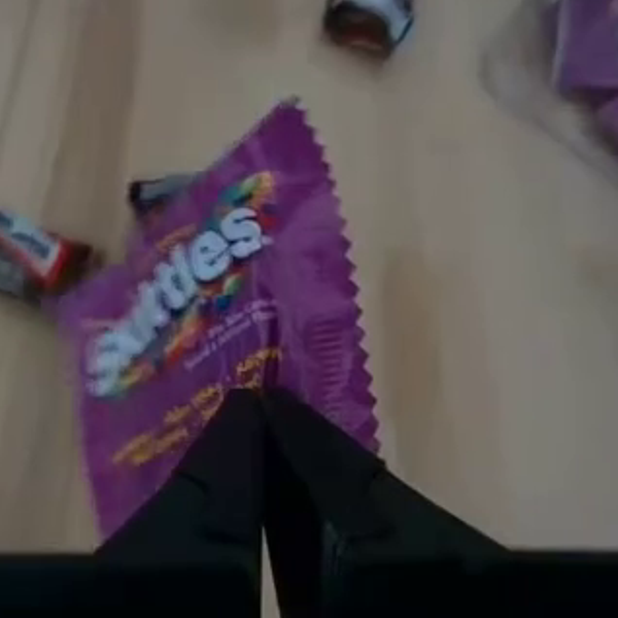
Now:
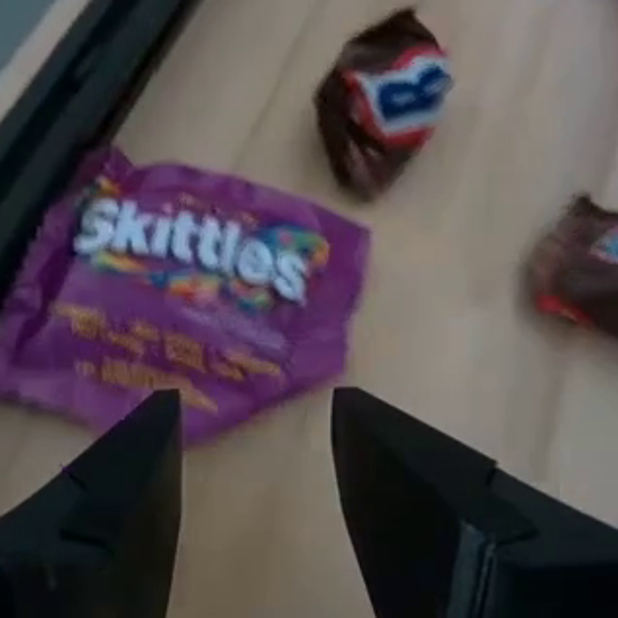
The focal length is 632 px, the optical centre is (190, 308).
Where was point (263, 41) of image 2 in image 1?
out of view
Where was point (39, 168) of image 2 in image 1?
out of view
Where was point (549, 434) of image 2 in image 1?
out of view
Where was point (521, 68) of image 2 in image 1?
out of view
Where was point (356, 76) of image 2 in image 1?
out of view
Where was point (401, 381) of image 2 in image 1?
out of view
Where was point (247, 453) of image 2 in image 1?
out of view
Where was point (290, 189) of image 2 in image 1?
out of view
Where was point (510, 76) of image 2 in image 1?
out of view
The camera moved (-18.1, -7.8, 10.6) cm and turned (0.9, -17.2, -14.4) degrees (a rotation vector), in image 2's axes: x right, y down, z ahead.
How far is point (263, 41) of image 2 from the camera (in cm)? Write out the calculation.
In image 1: out of view, so can't triangulate
Depth by eye ~ 19.0 cm
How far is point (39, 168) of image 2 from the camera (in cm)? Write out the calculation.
In image 1: out of view, so can't triangulate
Depth by eye ~ 14.9 cm
